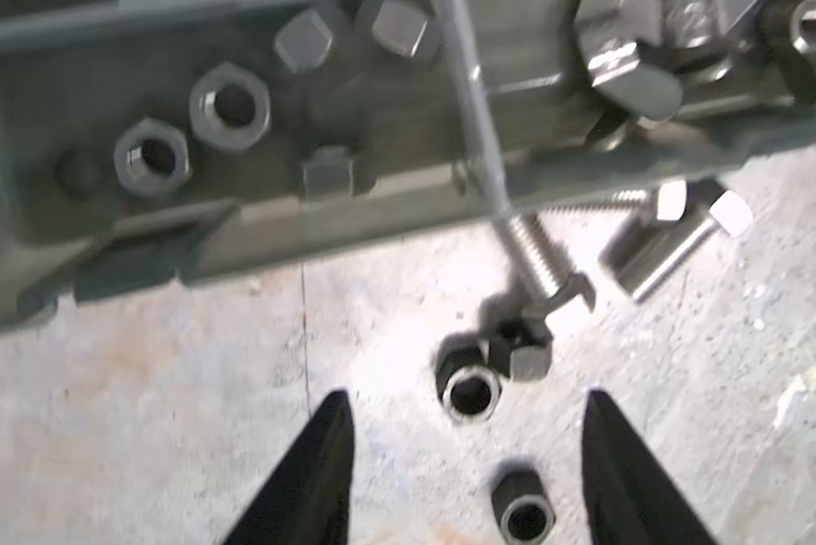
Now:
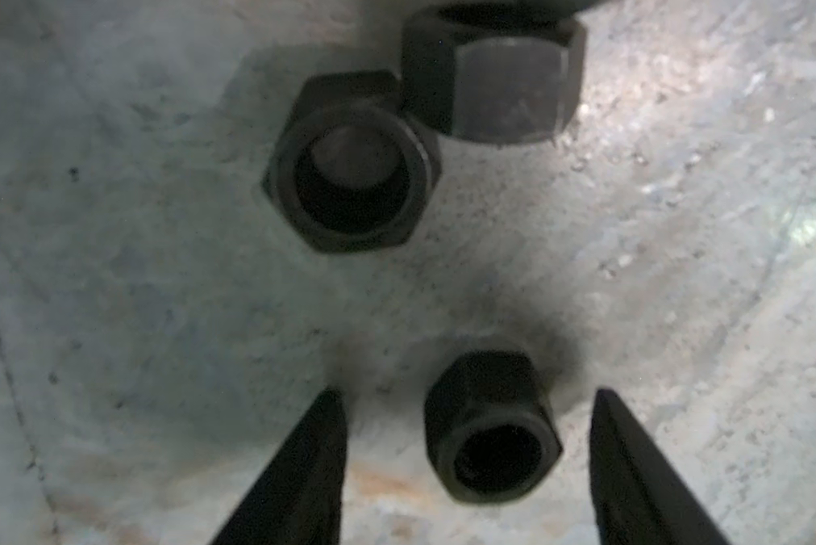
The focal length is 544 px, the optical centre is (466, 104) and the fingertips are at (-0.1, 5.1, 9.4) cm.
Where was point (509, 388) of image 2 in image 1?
[531, 489]
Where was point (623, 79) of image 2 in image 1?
[569, 344]
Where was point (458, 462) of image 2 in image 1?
[509, 523]
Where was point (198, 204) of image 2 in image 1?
[402, 404]
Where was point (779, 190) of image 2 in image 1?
[643, 386]
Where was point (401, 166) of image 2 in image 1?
[485, 386]
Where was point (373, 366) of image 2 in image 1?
[468, 479]
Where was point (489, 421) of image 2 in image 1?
[523, 501]
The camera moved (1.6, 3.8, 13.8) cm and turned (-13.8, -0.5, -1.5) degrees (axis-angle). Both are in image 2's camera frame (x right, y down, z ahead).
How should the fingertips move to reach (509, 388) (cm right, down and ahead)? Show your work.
Match in image 1: (531, 489)
Lens distortion: small, but non-square pixels can throw off triangulation
Estimated depth: about 8.8 cm
Right of the camera: about 0.7 cm
Down from the camera: about 4.3 cm
From the fingertips = (right, down, depth) - fingertips = (0.7, 4.3, 8.8) - (-0.1, 5.1, 9.4) = (0.8, -0.8, -0.6) cm
If I closed now, would that point be between the fingertips? yes
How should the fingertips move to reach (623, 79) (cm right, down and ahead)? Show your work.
Match in image 1: (569, 344)
Lens distortion: small, but non-square pixels can throw off triangulation
Estimated depth: about 8.2 cm
Right of the camera = (x - centre x) * depth / focal length = (623 - 466) * 8.2 / 544 = 2.4 cm
Down from the camera = (y - centre y) * depth / focal length = (79 - 104) * 8.2 / 544 = -0.4 cm
From the fingertips = (right, down, depth) - fingertips = (2.4, -0.4, 8.2) - (-0.1, 5.1, 9.4) = (2.5, -5.5, -1.2) cm
If I closed now, would that point be between the fingertips? no
